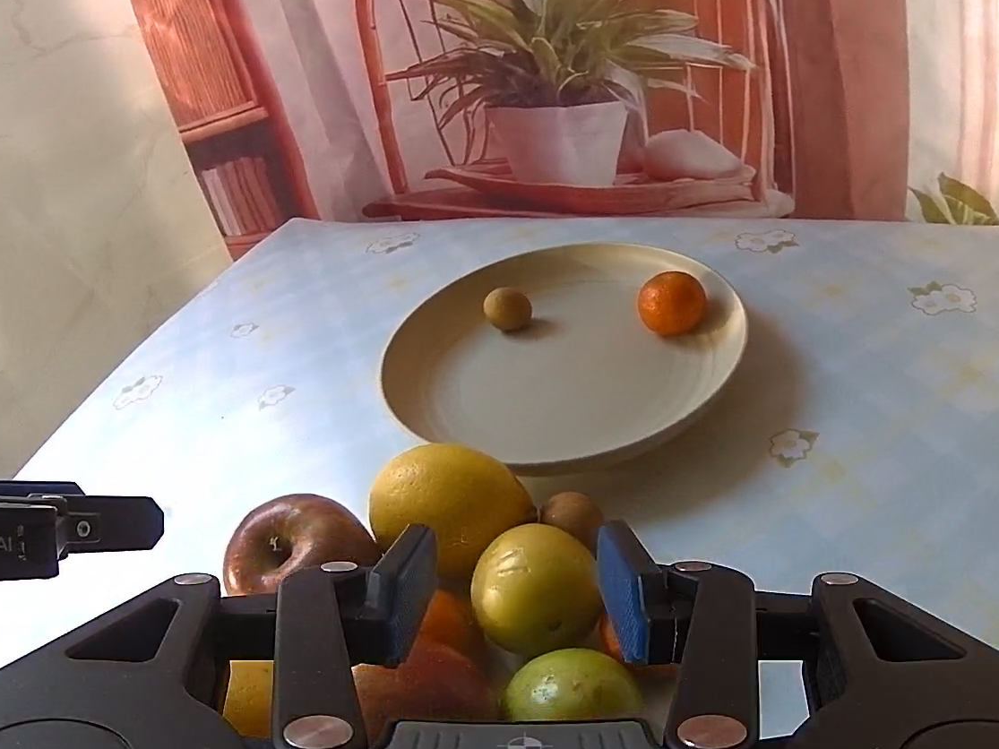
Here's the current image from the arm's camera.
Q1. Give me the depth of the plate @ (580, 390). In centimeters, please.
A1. 36 cm.

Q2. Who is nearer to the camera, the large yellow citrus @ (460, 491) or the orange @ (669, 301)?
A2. The large yellow citrus.

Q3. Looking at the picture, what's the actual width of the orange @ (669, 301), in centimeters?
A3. 4 cm.

